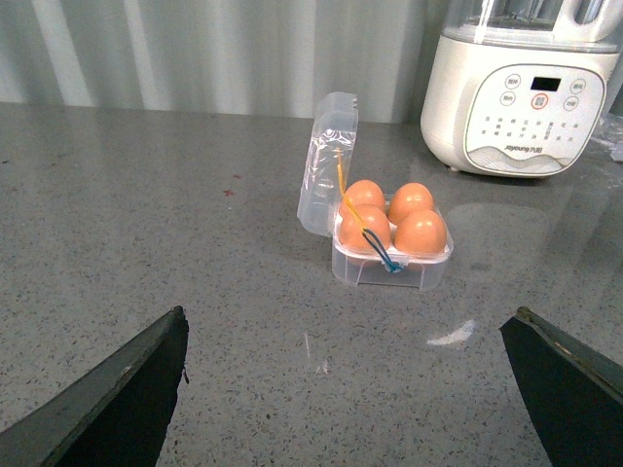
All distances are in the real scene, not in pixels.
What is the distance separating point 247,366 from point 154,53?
657mm

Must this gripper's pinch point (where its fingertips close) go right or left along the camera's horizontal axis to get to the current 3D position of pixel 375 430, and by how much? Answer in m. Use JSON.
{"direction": "right", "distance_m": 0.028}

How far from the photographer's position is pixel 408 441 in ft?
0.701

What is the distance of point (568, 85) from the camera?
1.448 ft

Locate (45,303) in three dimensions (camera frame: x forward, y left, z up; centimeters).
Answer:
(29.3, 20.2, -4.8)

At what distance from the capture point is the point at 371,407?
0.757ft

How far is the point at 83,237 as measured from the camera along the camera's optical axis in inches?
14.59

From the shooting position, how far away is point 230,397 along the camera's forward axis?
0.232 m

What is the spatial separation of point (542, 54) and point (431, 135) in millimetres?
158

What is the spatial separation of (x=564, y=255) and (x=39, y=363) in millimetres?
452

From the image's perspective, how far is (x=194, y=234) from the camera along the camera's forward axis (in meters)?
0.382

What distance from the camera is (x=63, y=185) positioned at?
464 mm

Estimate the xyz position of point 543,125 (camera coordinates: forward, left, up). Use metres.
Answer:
(0.468, -0.283, 0.138)

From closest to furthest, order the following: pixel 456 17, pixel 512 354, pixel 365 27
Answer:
pixel 512 354 < pixel 456 17 < pixel 365 27

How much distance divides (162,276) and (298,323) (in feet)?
0.412

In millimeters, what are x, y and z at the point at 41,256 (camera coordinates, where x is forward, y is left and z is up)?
(343, 240, -15)

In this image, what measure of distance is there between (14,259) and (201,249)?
0.528ft

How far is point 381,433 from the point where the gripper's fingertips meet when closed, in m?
0.148

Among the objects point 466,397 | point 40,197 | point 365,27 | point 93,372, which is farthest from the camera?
point 365,27

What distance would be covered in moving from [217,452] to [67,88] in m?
0.785

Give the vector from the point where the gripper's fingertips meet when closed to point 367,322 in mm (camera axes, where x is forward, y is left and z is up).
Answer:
(190, -34, -41)

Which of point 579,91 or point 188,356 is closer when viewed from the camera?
point 188,356

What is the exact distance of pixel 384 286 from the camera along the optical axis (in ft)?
1.079

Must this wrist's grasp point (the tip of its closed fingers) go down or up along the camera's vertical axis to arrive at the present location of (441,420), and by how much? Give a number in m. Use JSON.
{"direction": "down", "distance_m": 0.085}

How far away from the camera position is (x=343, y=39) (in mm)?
677

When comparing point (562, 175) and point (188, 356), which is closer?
point (188, 356)
